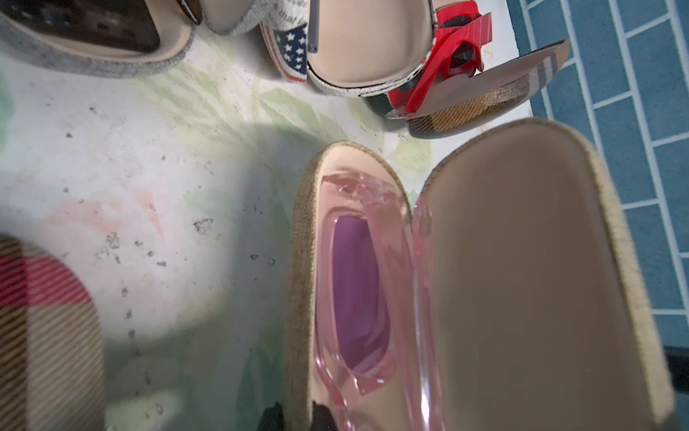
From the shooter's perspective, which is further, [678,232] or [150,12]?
[678,232]

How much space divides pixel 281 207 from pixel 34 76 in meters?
0.090

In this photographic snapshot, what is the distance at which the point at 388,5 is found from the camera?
6.25 inches

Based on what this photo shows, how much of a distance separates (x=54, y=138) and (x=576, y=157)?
15.9 centimetres

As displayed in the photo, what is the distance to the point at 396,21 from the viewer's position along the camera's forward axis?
15.9cm

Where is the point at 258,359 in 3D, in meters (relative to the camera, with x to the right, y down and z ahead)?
(-0.033, 0.051, 0.118)

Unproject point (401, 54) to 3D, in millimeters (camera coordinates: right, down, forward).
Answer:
(25, -70, 160)

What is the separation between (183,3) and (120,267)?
0.078 m

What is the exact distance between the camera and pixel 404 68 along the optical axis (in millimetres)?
159

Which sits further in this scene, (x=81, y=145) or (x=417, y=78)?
(x=417, y=78)

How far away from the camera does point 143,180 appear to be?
99 millimetres

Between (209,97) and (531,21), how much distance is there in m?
0.537

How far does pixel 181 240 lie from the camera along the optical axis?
0.104 m

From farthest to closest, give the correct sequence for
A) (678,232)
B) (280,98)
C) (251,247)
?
(678,232), (280,98), (251,247)

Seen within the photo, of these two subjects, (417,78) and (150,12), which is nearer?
(150,12)

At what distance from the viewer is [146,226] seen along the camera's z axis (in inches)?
3.83

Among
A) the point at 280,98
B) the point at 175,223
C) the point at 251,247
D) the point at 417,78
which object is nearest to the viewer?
the point at 175,223

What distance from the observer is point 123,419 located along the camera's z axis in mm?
84

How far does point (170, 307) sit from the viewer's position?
0.323ft

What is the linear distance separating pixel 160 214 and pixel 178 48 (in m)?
0.050

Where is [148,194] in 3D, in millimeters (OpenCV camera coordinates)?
(-65, -6, 99)

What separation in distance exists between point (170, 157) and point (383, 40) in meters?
0.110

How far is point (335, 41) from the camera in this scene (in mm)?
153
